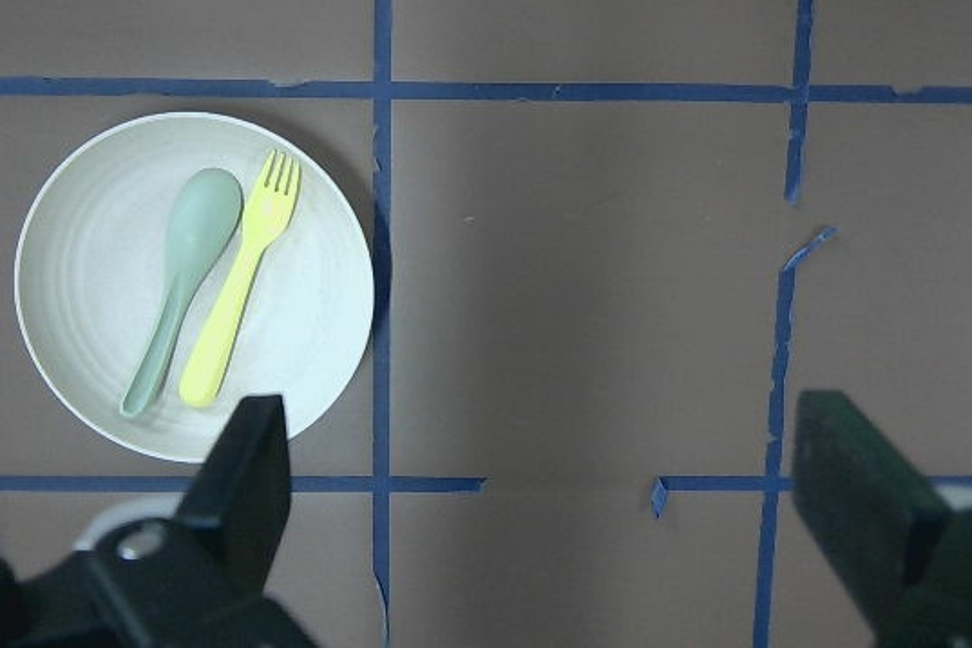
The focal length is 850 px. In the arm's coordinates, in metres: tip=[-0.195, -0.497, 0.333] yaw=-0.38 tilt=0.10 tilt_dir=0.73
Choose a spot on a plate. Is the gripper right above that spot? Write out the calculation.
Plate: at (91, 248)
Spot straight below the gripper: (486, 210)
Offset right in the picture ≈ -0.228 m
Offset up in the picture ≈ -0.018 m
Picture right, in the arm's axes = (cos(yaw), sin(yaw)) = (cos(-0.38), sin(-0.38)) = (0.929, -0.371)
Picture up, in the arm's axes = (-sin(yaw), cos(yaw)) = (0.371, 0.929)
Move = offset right × picture right + offset up × picture up = -0.228 × (0.929, -0.371) + (-0.018) × (0.371, 0.929) = (-0.218, 0.068) m
Goal = tip + move = (-0.195, -0.497) + (-0.218, 0.068) = (-0.413, -0.429) m
Length of the move = √((-0.218)² + 0.068²) = 0.228 m
Lined up (within 0.02 m)? 0.228 ≥ 0.02, so no
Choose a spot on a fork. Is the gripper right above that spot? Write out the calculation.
Fork: at (272, 200)
Spot straight below the gripper: (486, 210)
Offset right in the picture ≈ -0.120 m
Offset up in the picture ≈ 0.009 m
Picture right, in the arm's axes = (cos(yaw), sin(yaw)) = (cos(-0.38), sin(-0.38)) = (0.929, -0.371)
Picture up, in the arm's axes = (-sin(yaw), cos(yaw)) = (0.371, 0.929)
Move = offset right × picture right + offset up × picture up = -0.120 × (0.929, -0.371) + 0.009 × (0.371, 0.929) = (-0.108, 0.053) m
Goal = tip + move = (-0.195, -0.497) + (-0.108, 0.053) = (-0.303, -0.444) m
Length of the move = √((-0.108)² + 0.053²) = 0.120 m
Lined up (within 0.02 m)? 0.120 ≥ 0.02, so no
